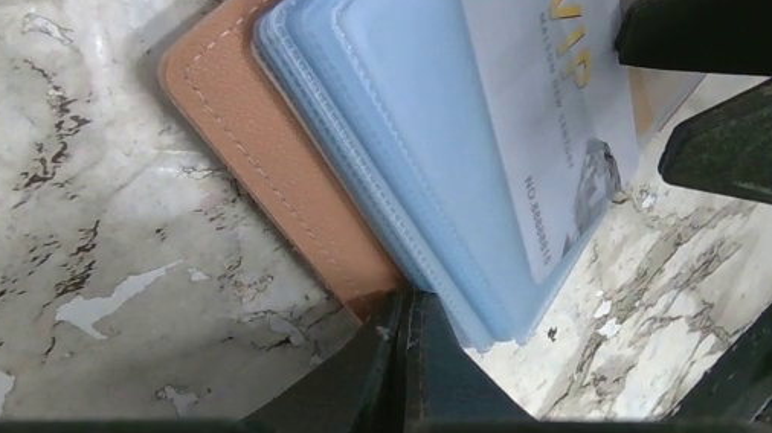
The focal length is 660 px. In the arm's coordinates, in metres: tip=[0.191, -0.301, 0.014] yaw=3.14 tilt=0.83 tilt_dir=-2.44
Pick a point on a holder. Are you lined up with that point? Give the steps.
Holder: at (260, 141)
Going straight down, the gripper lands at: (391, 297)
Gap right in the image ≈ -0.032 m
Gap up in the image ≈ 0.043 m
Image right, in the arm's axes = (cos(yaw), sin(yaw)) = (cos(3.14), sin(3.14)) = (-1.000, 0.002)
Image up, in the arm's axes = (-sin(yaw), cos(yaw)) = (-0.002, -1.000)
Move = gap right * image right + gap up * image up = -0.032 * (-1.000, 0.002) + 0.043 * (-0.002, -1.000) = (0.032, -0.043) m
Goal = tip + move = (0.191, -0.301) + (0.032, -0.043) = (0.223, -0.344) m
Distance to move = sqrt(0.032^2 + (-0.043)^2) = 0.054 m
Lined up (within 0.02 m)? 0.054 >= 0.02, so no
